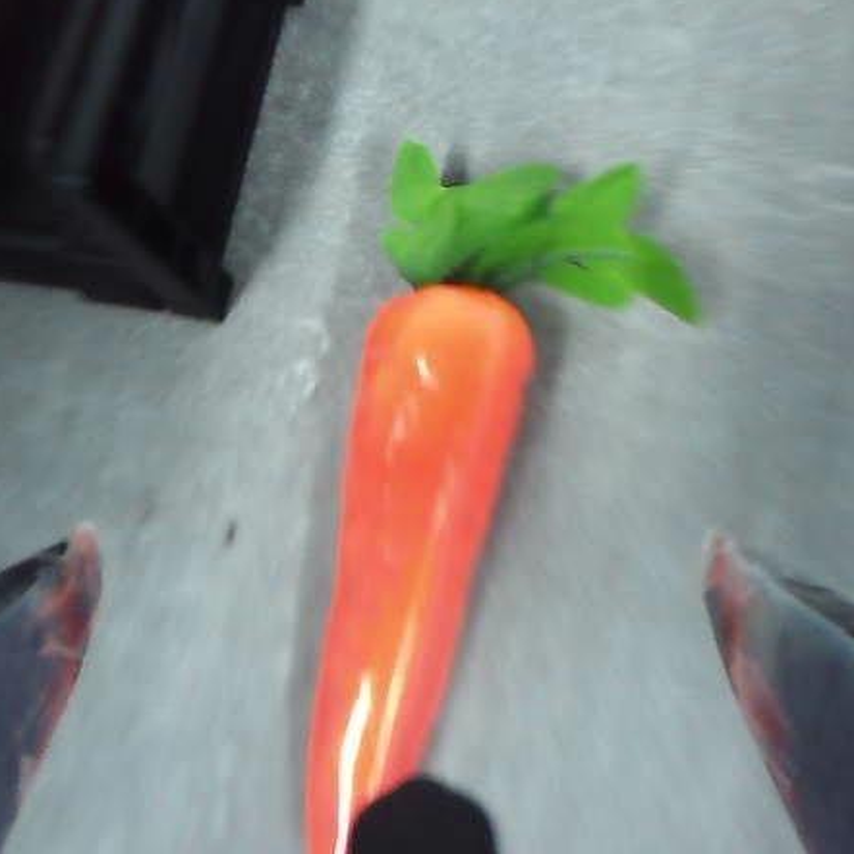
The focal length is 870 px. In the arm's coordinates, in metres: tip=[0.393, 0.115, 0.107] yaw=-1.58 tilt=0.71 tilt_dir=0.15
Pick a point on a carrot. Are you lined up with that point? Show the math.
Carrot: pixel (422, 451)
Where the gripper would land, going straight down: (443, 597)
Offset right in the picture ≈ -0.004 m
Offset up in the picture ≈ 0.032 m
Picture right, in the arm's axes = (cos(yaw), sin(yaw)) = (cos(-1.58), sin(-1.58)) = (-0.009, -1.000)
Picture up, in the arm's axes = (-sin(yaw), cos(yaw)) = (1.000, -0.009)
Move = offset right × picture right + offset up × picture up = -0.004 × (-0.009, -1.000) + 0.032 × (1.000, -0.009) = (0.032, 0.004) m
New position = tip + move = (0.393, 0.115) + (0.032, 0.004) = (0.425, 0.119) m
Distance to move = √(0.032² + 0.004²) = 0.032 m
Lined up (within 0.02 m)? 0.032 ≥ 0.02, so no
